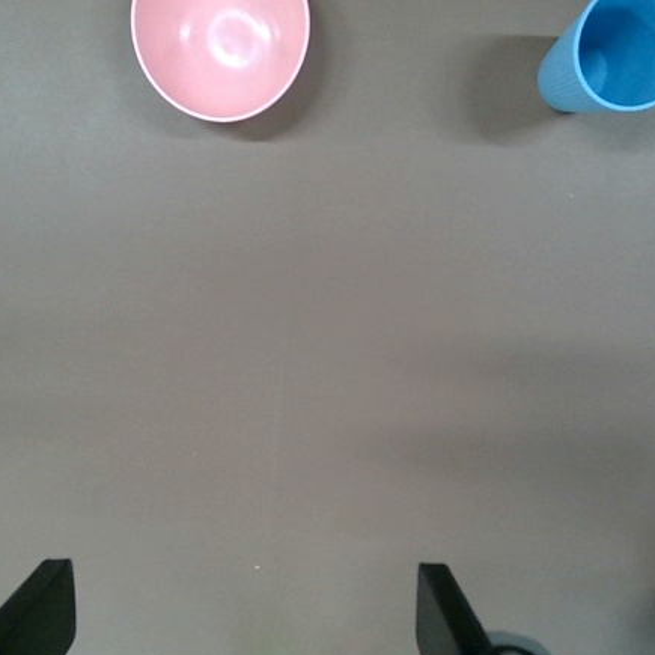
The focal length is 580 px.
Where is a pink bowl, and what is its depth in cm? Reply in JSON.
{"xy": [222, 51], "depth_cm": 47.6}
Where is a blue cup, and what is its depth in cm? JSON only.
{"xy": [625, 57], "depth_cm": 44.6}
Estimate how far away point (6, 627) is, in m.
0.116
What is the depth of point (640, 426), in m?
0.554
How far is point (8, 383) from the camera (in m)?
0.579
